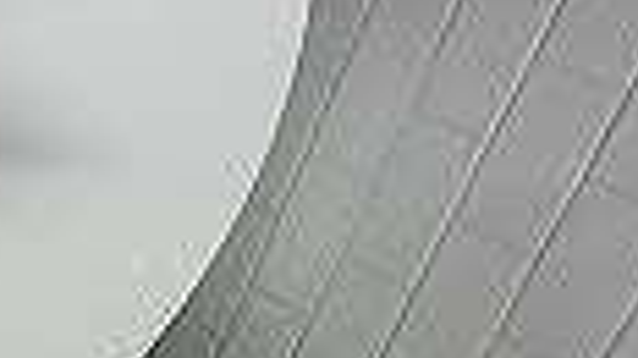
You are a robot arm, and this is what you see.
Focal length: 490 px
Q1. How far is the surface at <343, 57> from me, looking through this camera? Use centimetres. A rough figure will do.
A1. 48 centimetres.

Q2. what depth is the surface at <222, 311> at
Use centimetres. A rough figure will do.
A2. The surface at <222, 311> sits about 51 centimetres away.

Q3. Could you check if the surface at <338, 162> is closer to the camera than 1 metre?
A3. Yes

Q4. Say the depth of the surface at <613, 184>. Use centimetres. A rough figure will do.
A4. 39 centimetres.

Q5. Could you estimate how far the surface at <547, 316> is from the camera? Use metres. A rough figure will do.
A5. About 0.41 metres from the camera.

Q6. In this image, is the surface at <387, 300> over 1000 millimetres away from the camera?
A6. No

